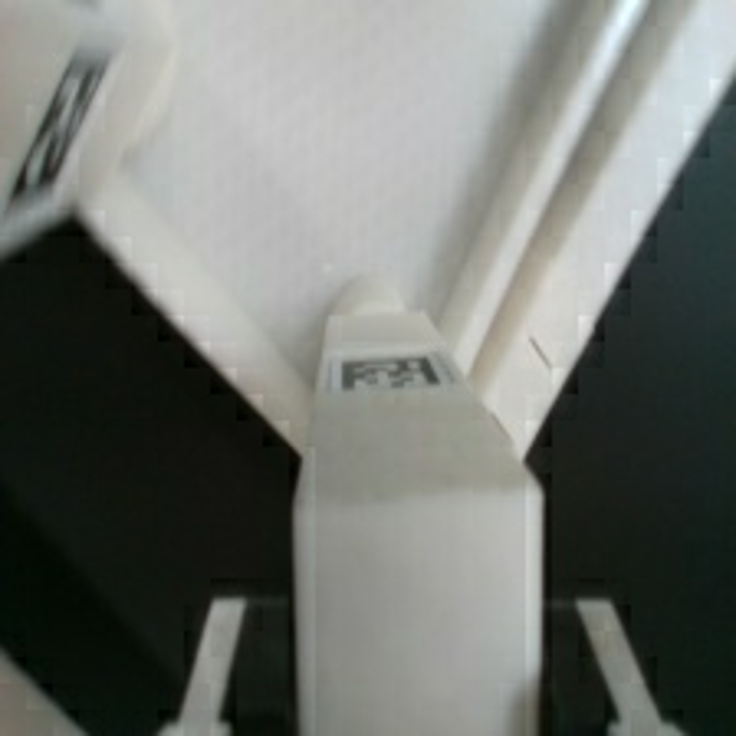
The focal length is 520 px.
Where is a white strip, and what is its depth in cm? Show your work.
Position in the image: (596, 47)
Edges: (514, 165), (558, 187)
Size in pixels = sqrt((558 - 514)^2 + (187 - 165)^2) = 49 px
True size: about 1.8 cm
Distance from the camera = focal length * true size / size in pixels = 520 * 1.8 / 49 = 19.1 cm
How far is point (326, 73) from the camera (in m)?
0.181
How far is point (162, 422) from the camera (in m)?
0.197
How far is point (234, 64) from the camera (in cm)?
17.6
